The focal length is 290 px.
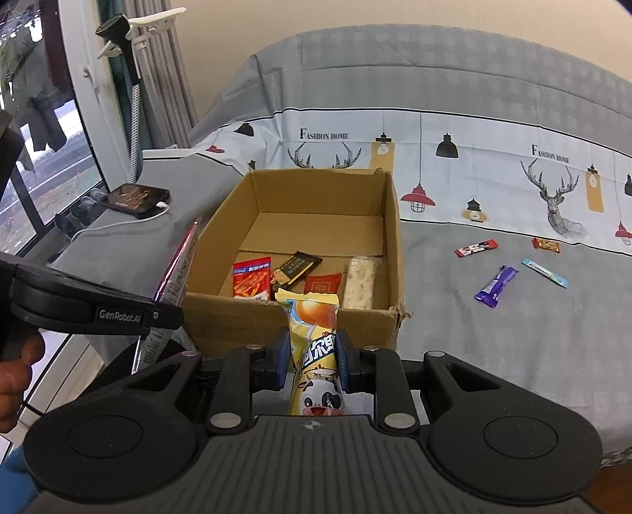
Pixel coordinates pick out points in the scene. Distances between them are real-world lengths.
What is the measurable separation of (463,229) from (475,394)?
57.7cm

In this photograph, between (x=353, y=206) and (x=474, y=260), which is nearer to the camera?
(x=474, y=260)

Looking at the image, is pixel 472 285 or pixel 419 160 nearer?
pixel 472 285

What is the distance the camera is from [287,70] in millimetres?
670

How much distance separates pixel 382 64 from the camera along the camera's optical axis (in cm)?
61.5

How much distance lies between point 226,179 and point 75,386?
1018 millimetres

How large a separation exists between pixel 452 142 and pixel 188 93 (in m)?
1.007

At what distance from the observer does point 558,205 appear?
0.536 m

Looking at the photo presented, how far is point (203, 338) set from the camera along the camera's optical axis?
0.367 metres

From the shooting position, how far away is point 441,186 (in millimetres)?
634

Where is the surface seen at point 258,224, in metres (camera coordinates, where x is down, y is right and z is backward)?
(-0.085, -0.113, -0.593)

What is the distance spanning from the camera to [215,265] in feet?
1.482

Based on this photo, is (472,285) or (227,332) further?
(472,285)

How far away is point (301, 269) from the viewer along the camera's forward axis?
46.2cm

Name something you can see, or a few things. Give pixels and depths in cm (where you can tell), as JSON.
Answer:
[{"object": "small orange packet", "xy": [546, 245], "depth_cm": 47.9}, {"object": "open cardboard box", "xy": [389, 222]}, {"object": "blue stick", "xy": [544, 272], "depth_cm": 43.6}, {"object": "red-and-white bar", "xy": [476, 248], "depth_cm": 51.2}, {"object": "purple bar", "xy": [496, 285], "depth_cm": 41.8}, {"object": "yellow snack packet", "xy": [314, 340], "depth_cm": 13.0}]

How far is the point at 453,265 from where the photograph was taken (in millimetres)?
490

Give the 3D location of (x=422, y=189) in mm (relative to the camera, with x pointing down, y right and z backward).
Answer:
(-177, 250, -643)

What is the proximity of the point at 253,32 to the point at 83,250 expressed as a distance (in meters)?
0.885
